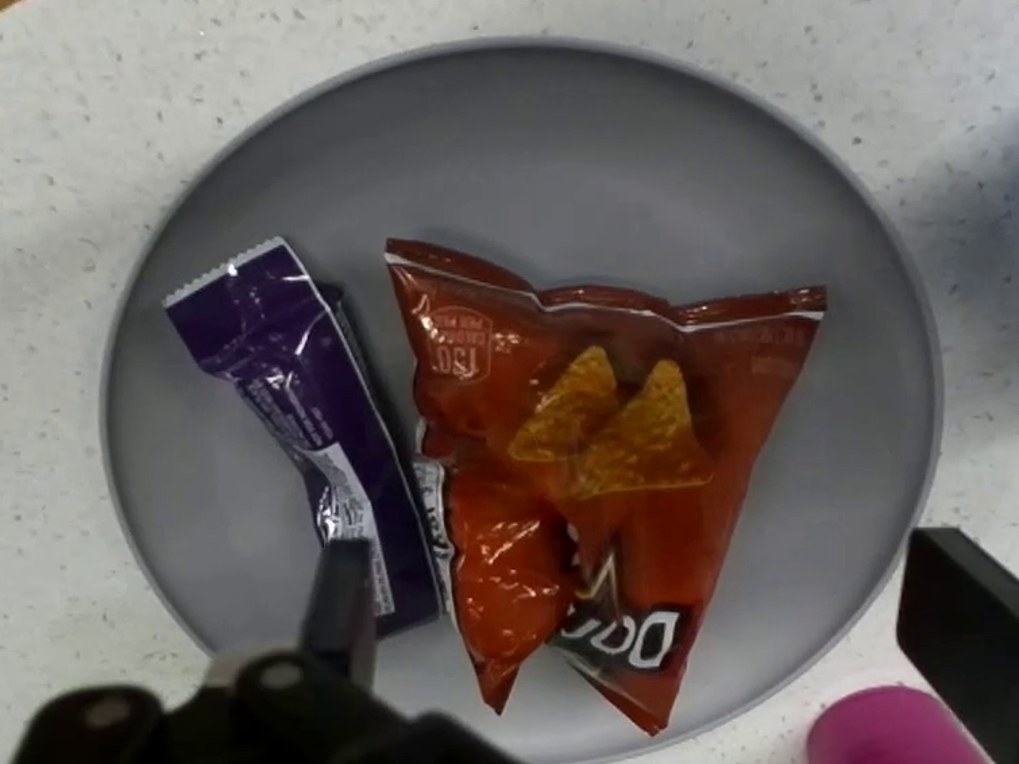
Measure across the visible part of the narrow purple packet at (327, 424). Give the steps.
Real span ≈ 12.2 cm
Opposite edges: (219, 268), (436, 582)
Apparent span = √((436 − 219)² + (582 − 268)²) = 382 px
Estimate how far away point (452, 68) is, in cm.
26.4
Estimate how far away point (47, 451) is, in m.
0.34
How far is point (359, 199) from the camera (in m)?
0.29
